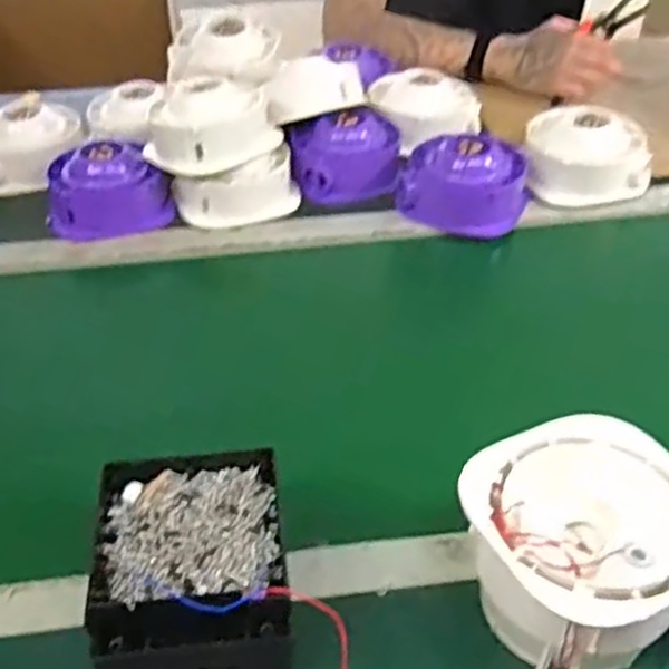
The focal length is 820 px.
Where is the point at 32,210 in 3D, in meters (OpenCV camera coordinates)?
(-0.372, -0.153, 1.011)

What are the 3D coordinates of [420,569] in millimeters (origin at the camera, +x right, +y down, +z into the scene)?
(61, 165, 573)

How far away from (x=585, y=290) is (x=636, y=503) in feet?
2.141

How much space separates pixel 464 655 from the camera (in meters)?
0.525

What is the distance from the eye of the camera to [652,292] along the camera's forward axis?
110.2 cm

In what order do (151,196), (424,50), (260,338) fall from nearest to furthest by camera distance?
(151,196)
(260,338)
(424,50)

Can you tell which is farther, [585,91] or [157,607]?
[585,91]

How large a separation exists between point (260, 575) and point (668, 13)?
6.756ft

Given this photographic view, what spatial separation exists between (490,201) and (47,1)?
1.167 metres

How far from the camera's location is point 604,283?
1.122 metres

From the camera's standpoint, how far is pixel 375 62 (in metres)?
1.165

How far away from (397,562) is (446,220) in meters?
0.444

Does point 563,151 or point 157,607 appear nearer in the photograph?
point 157,607

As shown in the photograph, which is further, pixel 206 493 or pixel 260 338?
pixel 260 338

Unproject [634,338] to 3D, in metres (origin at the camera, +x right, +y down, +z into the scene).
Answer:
(0.384, 0.006, 1.066)

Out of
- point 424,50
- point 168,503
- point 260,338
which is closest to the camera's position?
point 168,503

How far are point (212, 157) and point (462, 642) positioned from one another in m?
0.571

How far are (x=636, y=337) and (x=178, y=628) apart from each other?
2.571 ft

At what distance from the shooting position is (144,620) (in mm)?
471

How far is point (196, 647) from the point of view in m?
0.472

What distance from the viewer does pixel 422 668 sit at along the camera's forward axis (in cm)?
51.7

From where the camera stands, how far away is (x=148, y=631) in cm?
46.9

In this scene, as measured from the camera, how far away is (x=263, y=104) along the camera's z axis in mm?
917
